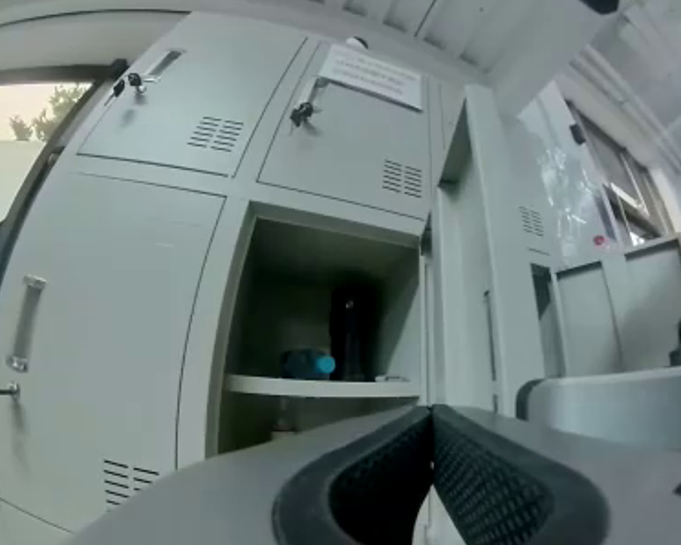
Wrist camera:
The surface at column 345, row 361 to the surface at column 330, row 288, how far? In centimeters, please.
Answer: around 18.6 centimeters
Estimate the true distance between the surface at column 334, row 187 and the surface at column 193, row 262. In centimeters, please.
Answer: around 20.5 centimeters
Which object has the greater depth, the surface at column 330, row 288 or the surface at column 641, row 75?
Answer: the surface at column 641, row 75
